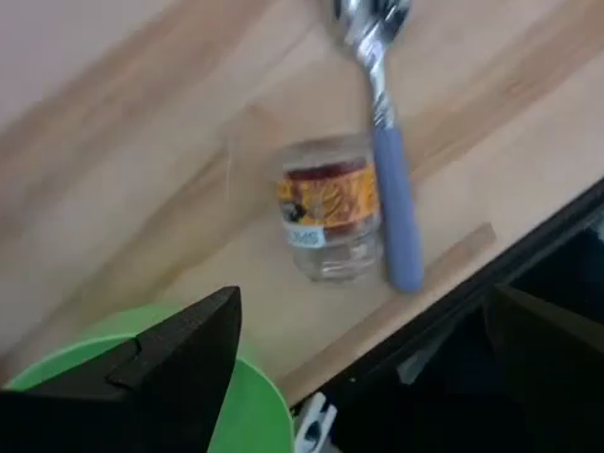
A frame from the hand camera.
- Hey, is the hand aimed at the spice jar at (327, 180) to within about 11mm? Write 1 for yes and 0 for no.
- 0
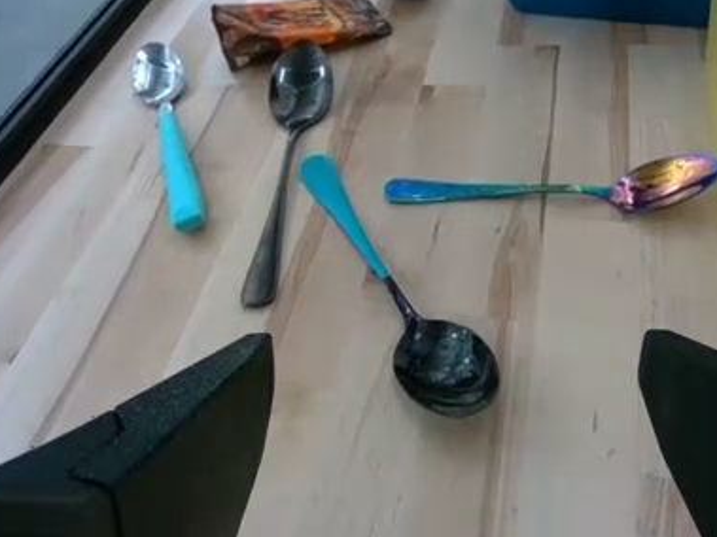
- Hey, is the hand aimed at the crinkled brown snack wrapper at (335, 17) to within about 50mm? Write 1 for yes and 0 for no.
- 0
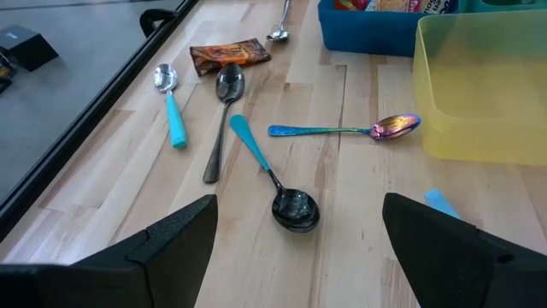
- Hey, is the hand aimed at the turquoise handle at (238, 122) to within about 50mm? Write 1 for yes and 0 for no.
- 0
